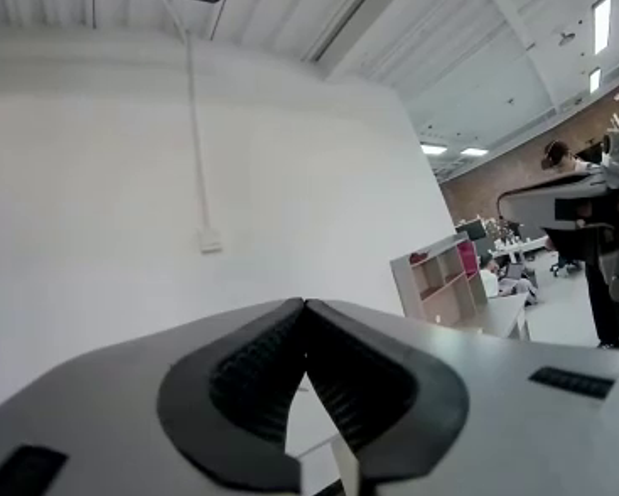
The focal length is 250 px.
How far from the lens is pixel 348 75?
178.3cm

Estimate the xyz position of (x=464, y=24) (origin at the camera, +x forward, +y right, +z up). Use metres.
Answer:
(1.385, 1.357, 1.765)

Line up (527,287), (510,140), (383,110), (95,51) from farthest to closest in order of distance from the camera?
(510,140)
(527,287)
(383,110)
(95,51)

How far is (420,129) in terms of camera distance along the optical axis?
10.970 ft

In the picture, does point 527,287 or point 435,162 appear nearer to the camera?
point 527,287

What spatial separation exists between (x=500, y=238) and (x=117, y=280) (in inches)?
182.32

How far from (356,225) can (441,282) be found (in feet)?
2.33

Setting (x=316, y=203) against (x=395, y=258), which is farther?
(x=395, y=258)

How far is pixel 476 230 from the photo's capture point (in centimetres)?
341.5

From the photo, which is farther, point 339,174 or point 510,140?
point 510,140

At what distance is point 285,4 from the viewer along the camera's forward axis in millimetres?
1031

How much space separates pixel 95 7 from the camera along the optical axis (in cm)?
66.2

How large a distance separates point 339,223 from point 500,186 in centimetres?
569.9

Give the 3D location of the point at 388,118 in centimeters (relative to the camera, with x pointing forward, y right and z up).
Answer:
(191.5, 69.5, 107.2)

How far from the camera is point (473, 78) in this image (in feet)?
7.32

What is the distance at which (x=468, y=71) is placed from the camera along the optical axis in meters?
2.08

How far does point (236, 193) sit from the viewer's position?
1.11m

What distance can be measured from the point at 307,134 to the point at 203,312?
1.10 metres

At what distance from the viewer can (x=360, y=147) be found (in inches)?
63.73

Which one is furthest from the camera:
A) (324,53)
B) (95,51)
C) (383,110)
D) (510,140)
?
(510,140)

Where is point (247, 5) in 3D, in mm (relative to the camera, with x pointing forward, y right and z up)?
(987, -363, 1346)

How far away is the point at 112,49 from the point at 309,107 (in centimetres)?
122.1

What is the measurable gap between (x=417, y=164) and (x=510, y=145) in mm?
4708
